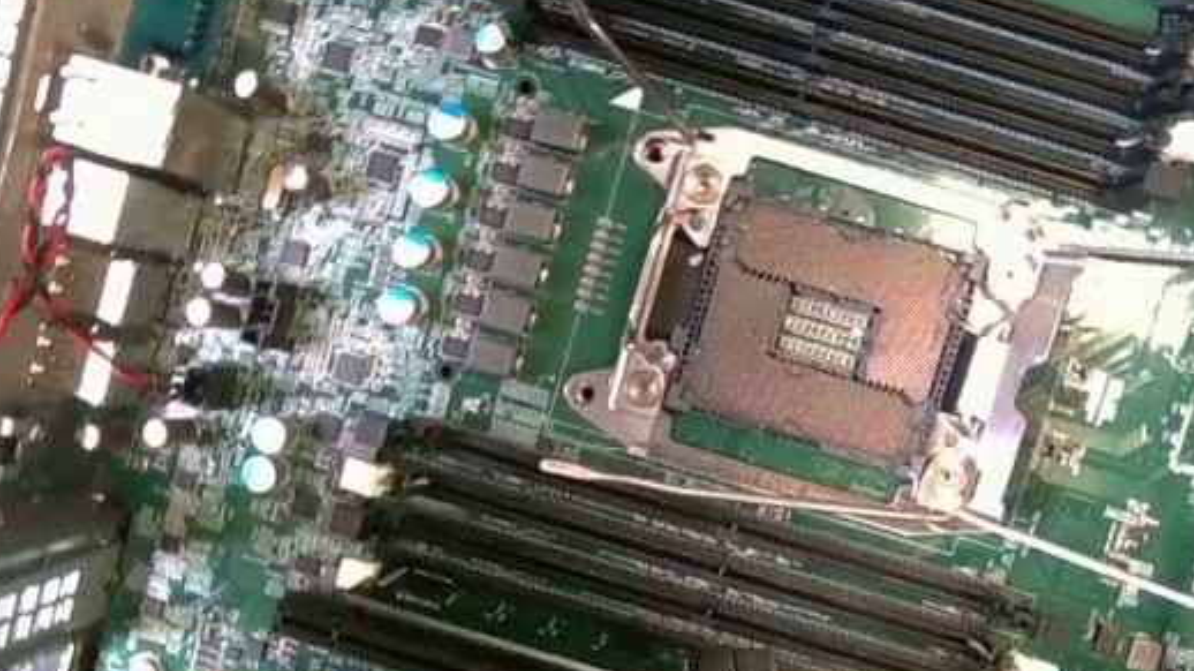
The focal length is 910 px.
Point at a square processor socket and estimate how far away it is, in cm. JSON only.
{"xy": [826, 330], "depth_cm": 20.4}
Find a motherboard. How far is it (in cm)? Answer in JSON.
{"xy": [932, 374], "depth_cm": 20.2}
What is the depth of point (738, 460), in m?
0.206
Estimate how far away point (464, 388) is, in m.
0.208
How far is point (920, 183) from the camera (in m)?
0.201
